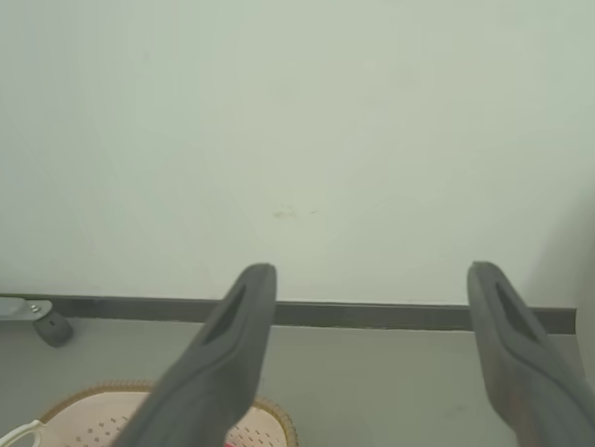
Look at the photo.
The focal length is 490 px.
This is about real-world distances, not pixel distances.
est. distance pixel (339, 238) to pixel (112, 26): 35.7 centimeters.
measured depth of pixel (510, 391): 7.5 centimeters.
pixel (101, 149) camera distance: 70.5 centimeters.
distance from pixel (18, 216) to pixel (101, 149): 23.6 centimeters.
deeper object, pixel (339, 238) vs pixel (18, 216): Pixel (18, 216).
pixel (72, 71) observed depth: 64.9 centimeters.
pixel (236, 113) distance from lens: 60.7 centimeters.
